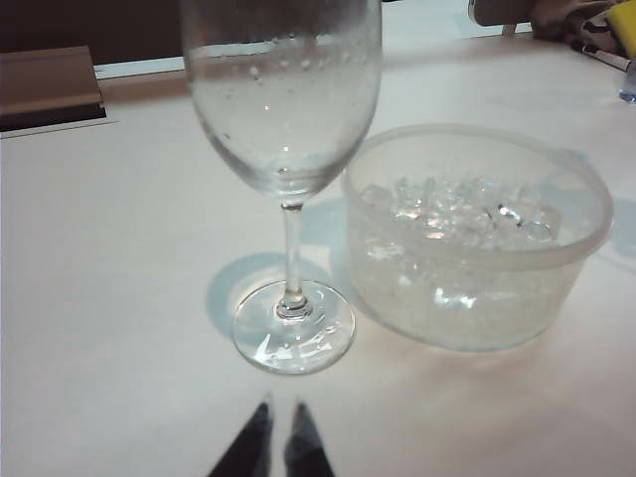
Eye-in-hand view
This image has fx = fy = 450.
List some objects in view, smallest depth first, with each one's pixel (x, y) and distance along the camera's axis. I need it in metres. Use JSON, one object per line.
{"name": "clear wine glass", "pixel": [284, 91], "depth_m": 0.169}
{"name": "clear plastic bowl", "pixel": [461, 294], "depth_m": 0.239}
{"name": "clear ice cube", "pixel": [544, 228], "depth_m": 0.282}
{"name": "clear ice cube", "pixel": [379, 198], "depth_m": 0.303}
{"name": "clear ice cube", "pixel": [409, 199], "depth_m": 0.320}
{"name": "clear ice cube", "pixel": [480, 191], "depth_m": 0.322}
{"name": "clear ice cube", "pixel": [443, 196], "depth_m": 0.327}
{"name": "brown box", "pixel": [39, 87], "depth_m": 0.537}
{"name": "black pen", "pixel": [620, 63], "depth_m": 0.695}

